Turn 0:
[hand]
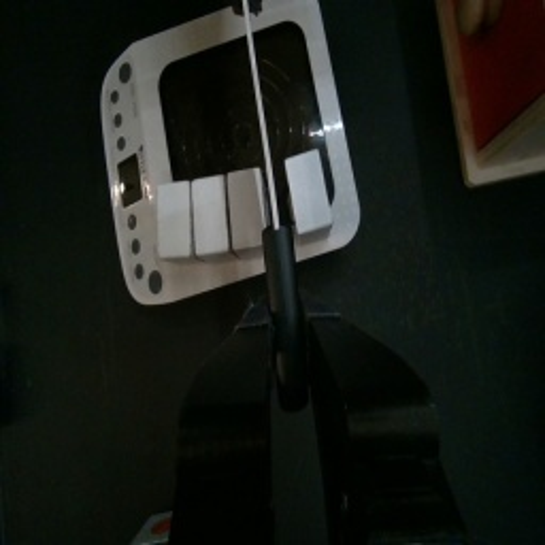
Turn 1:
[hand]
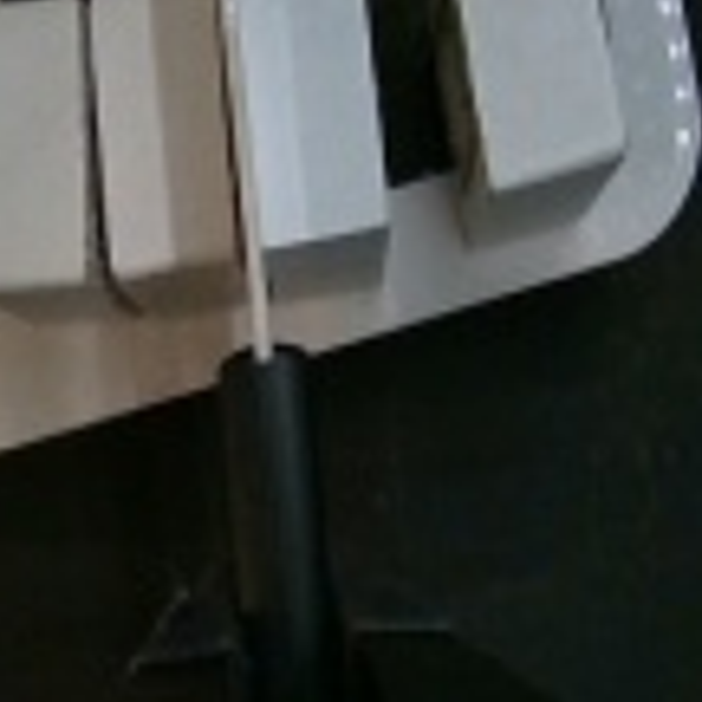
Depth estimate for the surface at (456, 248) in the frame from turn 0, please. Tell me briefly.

25.4 centimeters, roughly.

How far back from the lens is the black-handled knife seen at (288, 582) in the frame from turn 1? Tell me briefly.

Approximately 11.6 centimeters.

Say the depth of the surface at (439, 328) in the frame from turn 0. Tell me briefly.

It's roughly 25.0 centimeters from the lens.

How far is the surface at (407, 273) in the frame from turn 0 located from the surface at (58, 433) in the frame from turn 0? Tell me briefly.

Looks like 29.5 centimeters.

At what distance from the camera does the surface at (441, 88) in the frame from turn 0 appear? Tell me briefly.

I'd estimate 26.5 centimeters.

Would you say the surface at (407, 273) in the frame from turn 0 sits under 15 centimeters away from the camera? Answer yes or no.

no

